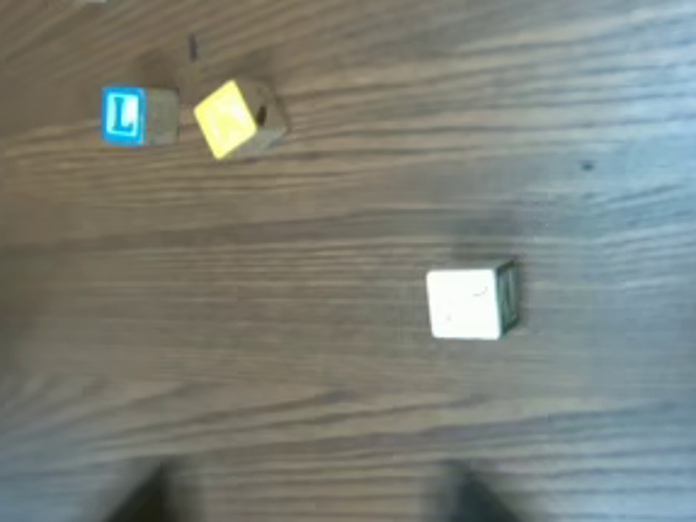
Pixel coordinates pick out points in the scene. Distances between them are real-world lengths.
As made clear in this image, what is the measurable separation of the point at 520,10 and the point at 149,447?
0.338 m

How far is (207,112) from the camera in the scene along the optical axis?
400 mm

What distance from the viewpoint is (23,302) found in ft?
1.758

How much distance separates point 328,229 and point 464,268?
0.091 m

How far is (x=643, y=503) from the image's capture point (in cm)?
35.4

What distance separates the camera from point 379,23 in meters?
0.381

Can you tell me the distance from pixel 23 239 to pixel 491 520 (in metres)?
0.510

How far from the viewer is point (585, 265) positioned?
351 millimetres

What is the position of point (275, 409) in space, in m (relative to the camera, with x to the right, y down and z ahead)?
(-0.041, 0.082, 0.443)

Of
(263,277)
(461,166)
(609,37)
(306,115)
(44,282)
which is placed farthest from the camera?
(44,282)

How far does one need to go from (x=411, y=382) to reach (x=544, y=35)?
0.178 meters

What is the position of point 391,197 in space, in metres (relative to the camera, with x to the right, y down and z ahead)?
(0.021, -0.032, 0.391)

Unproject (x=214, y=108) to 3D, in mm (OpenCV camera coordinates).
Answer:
(-69, -79, 397)

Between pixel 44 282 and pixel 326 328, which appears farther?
pixel 44 282

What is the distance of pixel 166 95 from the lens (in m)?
0.437

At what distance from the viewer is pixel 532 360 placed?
0.369 meters

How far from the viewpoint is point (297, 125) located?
16.21 inches

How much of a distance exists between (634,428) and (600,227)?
88mm

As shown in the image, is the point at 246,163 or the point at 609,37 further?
the point at 246,163

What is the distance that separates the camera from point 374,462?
16.42 inches

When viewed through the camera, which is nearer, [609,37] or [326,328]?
[609,37]

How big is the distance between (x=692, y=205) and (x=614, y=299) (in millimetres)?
51

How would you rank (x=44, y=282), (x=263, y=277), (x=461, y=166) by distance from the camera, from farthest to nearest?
(x=44, y=282) → (x=263, y=277) → (x=461, y=166)
